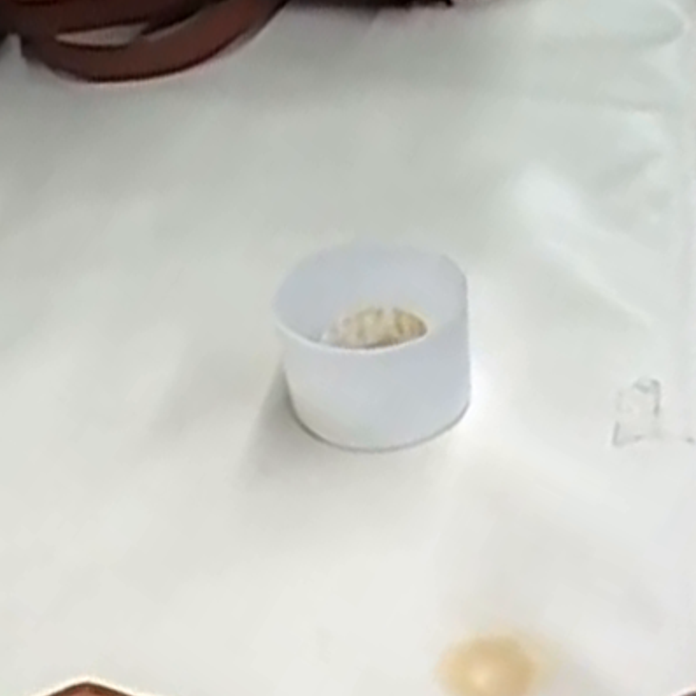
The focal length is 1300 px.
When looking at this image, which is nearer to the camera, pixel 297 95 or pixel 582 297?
pixel 582 297

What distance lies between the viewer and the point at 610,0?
0.655 metres

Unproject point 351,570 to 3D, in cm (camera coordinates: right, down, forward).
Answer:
(0.1, 6.3, 36.8)

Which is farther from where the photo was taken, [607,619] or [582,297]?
[582,297]

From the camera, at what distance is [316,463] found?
0.404 meters

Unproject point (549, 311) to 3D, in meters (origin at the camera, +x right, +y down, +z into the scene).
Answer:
(0.070, -0.013, 0.448)

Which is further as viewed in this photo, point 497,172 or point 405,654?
point 497,172

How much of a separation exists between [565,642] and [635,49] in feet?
1.191

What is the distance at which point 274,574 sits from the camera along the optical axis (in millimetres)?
366

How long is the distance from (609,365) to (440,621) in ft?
0.389

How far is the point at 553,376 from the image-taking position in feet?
1.387

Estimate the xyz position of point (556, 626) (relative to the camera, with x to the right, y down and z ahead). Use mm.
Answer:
(56, 74, 347)

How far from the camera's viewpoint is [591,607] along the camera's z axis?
0.352 meters

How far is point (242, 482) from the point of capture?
39.7 centimetres

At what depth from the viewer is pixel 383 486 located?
39.2 cm

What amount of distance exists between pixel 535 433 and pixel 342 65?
0.261 m

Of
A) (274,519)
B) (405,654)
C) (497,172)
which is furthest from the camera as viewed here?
(497,172)

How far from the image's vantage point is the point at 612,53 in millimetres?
615

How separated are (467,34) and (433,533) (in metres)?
0.342

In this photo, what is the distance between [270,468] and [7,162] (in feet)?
0.807

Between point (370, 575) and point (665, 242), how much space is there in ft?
0.627

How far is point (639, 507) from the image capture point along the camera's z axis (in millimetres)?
380

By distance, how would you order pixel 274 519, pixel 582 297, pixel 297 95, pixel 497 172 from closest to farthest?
pixel 274 519
pixel 582 297
pixel 497 172
pixel 297 95
